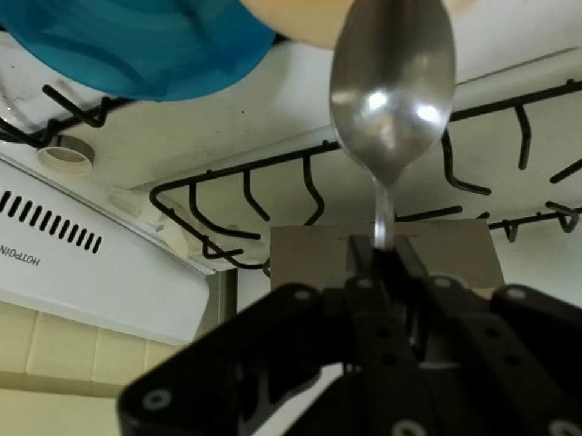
Input: Is it the case that the surface at [57, 297] lies farther from the camera than the surface at [447, 372]? Reply YES or NO.
Output: YES
Input: Which of the surface at [386, 350] and the surface at [553, 135] is at the front, depth-wise?
Output: The surface at [386, 350] is closer.
Input: how far away is the surface at [442, 176] from the camera in this shot
(Unit: inches)
Output: Maybe 15.9 inches.
